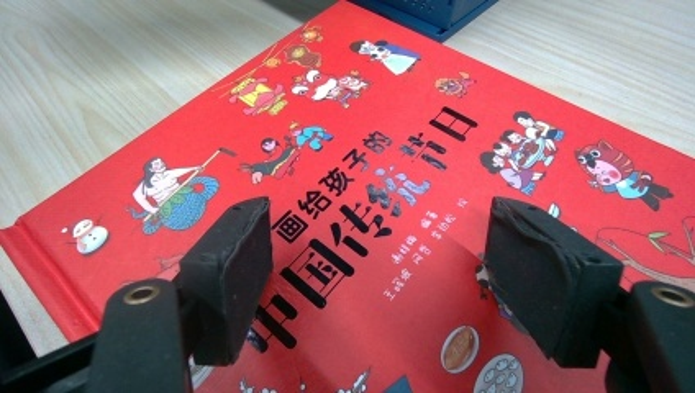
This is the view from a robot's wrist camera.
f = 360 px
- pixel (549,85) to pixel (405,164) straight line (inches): 5.2
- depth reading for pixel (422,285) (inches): 4.0
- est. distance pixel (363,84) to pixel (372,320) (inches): 3.7
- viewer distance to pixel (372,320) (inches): 3.8
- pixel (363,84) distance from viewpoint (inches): 5.8
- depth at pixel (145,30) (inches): 9.0
